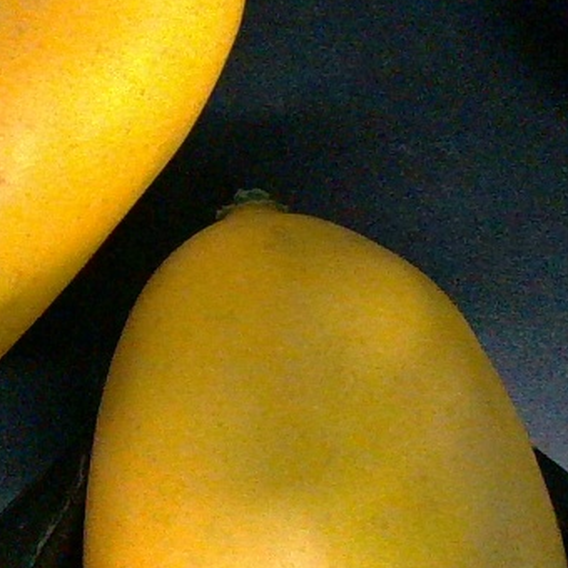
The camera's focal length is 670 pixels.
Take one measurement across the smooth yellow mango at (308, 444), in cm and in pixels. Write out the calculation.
Actual size ≈ 5.0 cm
Edge pixels: (94, 444), (530, 444)
Apparent size = 530 - 94 = 436 px
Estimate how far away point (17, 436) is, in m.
0.107
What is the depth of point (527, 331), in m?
0.118
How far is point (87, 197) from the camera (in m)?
0.068
